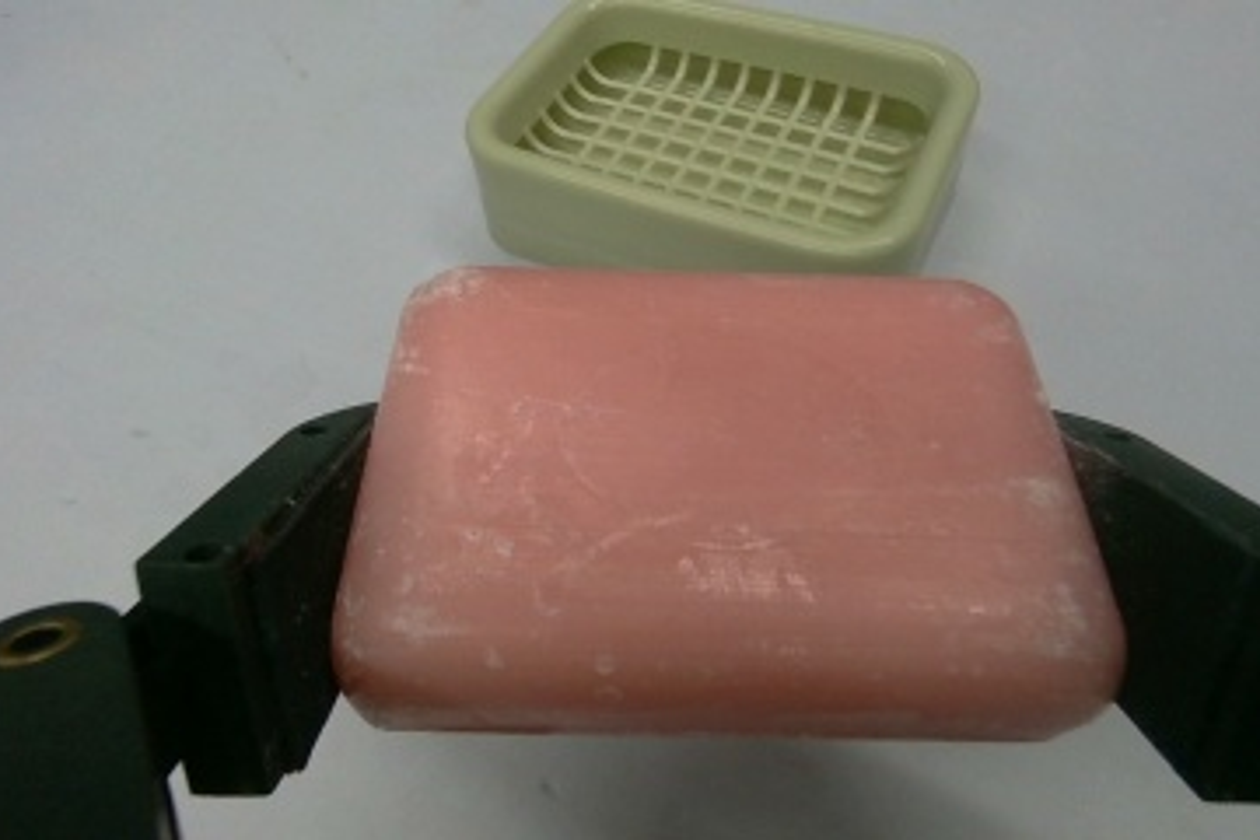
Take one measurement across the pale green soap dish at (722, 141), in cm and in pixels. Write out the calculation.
Actual size ≈ 12.4 cm
Edge pixels: (467, 129), (963, 142)
Apparent size = √((963 - 467)² + (142 - 129)²) = 496 px
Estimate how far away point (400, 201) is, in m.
0.236
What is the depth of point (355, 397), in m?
0.197
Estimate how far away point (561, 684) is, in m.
0.068
